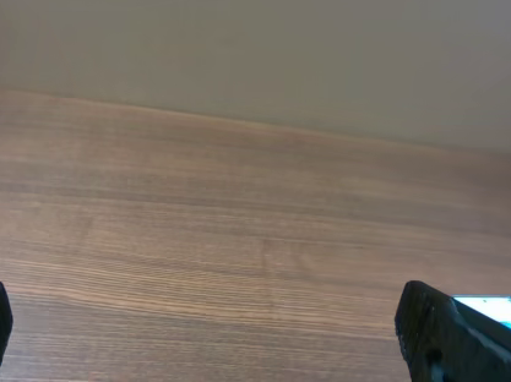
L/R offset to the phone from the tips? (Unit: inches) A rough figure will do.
right: 10
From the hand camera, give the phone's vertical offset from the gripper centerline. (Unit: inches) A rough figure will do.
down: 8
